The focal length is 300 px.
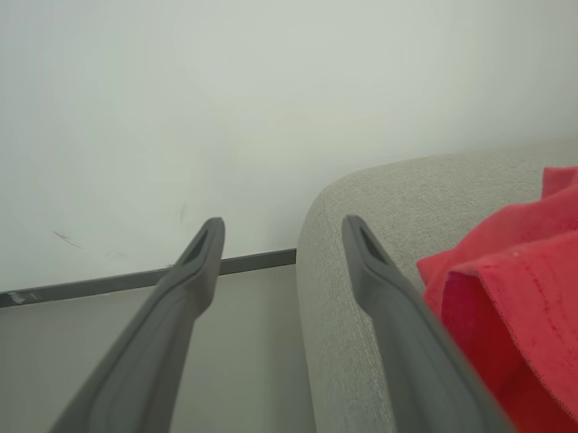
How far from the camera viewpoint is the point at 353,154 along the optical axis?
1.798ft

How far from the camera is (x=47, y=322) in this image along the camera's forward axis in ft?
1.991

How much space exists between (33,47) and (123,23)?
0.138m

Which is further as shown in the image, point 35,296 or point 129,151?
point 35,296

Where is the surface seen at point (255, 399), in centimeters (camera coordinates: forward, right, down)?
(46.1, -5.1, 28.5)

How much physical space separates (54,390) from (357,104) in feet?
2.347

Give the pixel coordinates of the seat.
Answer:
(394, 181)

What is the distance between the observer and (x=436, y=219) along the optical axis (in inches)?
9.58

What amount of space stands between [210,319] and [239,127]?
0.371m

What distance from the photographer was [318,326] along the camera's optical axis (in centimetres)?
26.5

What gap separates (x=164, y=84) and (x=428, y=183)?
390 mm

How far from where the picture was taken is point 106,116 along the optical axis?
1.491 feet

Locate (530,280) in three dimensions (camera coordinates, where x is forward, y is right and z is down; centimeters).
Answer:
(7.6, 5.9, 1.6)

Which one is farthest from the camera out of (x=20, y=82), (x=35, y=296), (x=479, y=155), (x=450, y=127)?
(x=35, y=296)

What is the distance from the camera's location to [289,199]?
1.928 feet

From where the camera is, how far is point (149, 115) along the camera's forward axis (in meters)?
0.463

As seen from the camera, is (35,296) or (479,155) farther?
(35,296)

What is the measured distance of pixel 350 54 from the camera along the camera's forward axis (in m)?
0.448
